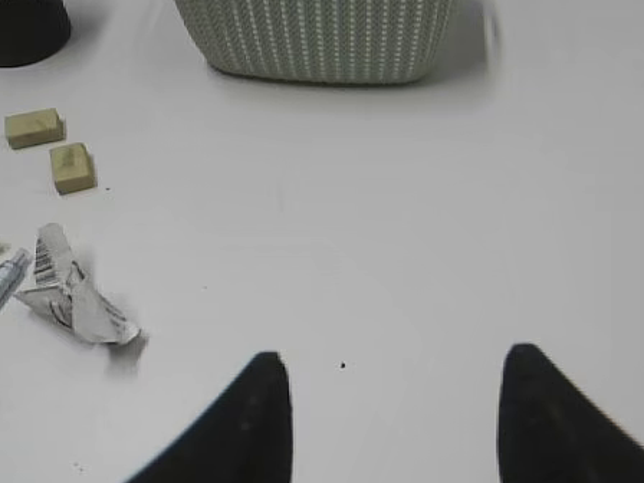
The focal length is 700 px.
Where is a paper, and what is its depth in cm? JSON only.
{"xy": [76, 296], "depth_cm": 37.7}
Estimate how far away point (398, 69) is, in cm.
49.7
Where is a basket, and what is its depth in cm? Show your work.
Location: (318, 9)
Opposite edges: (178, 10), (454, 10)
Apparent size = 454 - 178 = 276 px
Actual size ≈ 18.3 cm
Distance = focal length * actual size / apparent size = 700 * 18.3 / 276 = 46.4 cm
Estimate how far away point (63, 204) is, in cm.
43.5
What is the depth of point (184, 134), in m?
0.477
